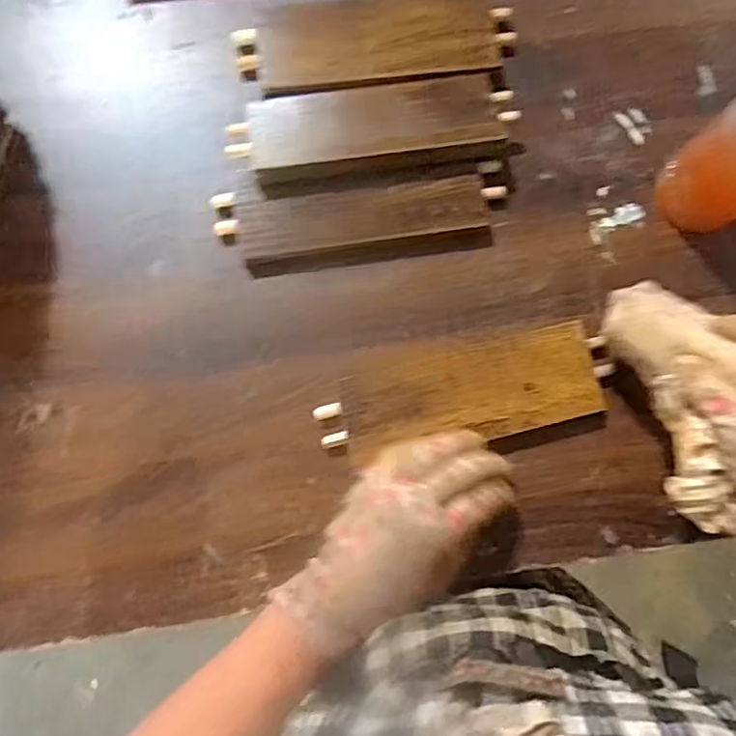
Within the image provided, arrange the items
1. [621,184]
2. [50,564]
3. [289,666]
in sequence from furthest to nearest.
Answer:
[621,184] → [50,564] → [289,666]

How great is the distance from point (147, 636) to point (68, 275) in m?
0.985

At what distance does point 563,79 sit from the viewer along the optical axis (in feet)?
1.574

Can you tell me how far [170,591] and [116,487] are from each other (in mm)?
79

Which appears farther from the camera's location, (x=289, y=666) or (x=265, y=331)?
(x=265, y=331)

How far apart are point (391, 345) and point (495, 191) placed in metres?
0.136

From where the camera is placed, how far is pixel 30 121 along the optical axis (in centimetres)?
44.8

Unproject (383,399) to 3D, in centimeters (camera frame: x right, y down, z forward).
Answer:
(1.1, 2.1, 43.0)

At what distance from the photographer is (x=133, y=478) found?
0.430m

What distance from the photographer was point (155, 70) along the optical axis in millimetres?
466

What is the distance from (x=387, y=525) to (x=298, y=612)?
0.242ft

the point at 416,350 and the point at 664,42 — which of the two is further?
the point at 664,42

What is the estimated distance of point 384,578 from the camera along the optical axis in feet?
1.205

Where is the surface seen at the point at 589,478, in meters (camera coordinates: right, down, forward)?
(0.155, 0.077, 0.443)

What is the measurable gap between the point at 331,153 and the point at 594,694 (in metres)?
0.358

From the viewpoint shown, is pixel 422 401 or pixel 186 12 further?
pixel 186 12

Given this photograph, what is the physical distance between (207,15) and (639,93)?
0.333m

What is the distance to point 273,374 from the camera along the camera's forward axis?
437mm

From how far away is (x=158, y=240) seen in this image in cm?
45.3

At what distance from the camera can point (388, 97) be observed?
450mm

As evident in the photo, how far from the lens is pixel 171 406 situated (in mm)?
438

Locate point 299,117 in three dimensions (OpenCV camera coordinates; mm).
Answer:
(-48, -176, 445)

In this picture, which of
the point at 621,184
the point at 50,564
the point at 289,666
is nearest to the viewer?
the point at 289,666
